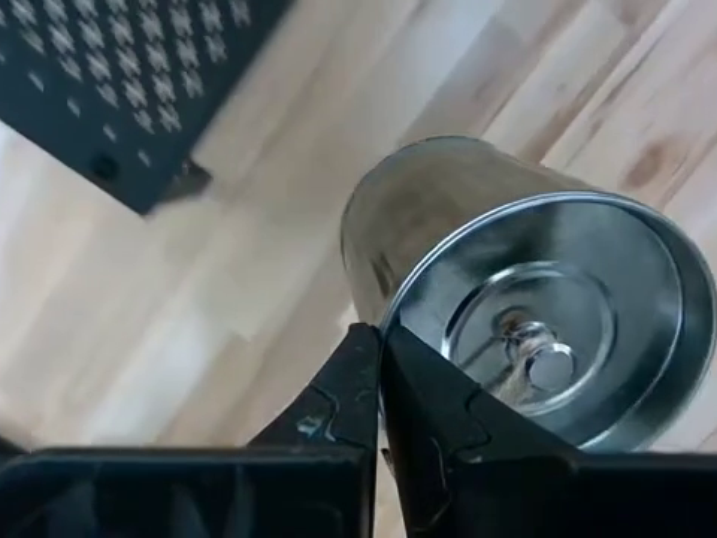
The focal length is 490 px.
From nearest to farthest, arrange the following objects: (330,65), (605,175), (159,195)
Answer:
(159,195)
(330,65)
(605,175)

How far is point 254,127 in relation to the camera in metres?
0.33

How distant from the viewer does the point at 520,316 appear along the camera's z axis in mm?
121

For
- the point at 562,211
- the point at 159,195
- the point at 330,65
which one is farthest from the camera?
the point at 330,65

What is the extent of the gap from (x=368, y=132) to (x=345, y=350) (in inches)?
10.52

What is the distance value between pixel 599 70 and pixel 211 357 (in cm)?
34.4

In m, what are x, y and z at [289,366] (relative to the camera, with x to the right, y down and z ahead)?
(-0.054, 0.075, 0.368)

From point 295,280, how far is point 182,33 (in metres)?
0.20

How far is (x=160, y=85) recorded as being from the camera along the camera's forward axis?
0.18m

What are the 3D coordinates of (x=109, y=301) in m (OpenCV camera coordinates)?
(-0.181, 0.023, 0.342)

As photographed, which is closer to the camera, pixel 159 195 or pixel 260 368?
pixel 159 195

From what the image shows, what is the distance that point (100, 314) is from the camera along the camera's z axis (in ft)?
1.13

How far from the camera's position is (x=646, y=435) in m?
0.13

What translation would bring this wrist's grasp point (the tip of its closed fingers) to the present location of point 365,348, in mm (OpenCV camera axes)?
(-3, -5, -18)

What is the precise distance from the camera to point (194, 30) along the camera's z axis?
0.18 meters

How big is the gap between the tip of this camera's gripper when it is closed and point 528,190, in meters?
0.05

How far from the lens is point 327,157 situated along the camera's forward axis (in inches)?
13.22

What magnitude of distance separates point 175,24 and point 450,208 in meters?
0.14

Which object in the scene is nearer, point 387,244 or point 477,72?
point 387,244

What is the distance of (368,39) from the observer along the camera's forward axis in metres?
0.32

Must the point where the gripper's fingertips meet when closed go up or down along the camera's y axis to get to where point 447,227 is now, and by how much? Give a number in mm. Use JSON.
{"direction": "up", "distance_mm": 29}

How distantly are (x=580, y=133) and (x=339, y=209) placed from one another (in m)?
0.18

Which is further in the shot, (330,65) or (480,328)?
(330,65)

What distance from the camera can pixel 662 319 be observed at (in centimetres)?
12.9

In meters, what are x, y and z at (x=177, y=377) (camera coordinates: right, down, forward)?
(-0.138, 0.082, 0.360)

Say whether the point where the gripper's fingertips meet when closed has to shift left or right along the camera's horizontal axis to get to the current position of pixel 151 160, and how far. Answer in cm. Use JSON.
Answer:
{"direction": "left", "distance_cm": 8.7}

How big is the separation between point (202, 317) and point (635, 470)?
34.4 cm
